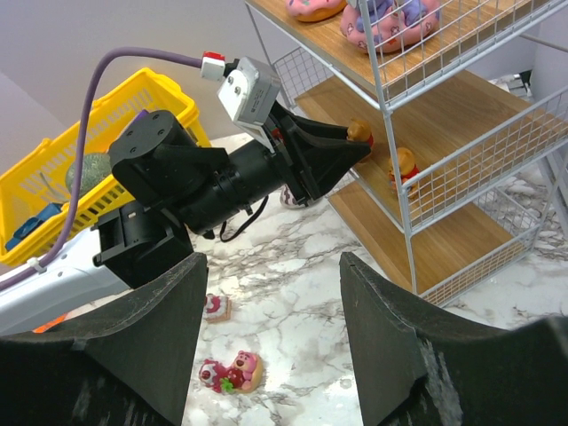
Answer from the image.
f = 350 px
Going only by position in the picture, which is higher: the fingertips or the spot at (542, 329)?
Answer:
the fingertips
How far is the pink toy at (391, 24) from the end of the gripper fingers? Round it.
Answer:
approximately 17 cm
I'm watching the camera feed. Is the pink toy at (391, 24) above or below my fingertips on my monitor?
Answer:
above
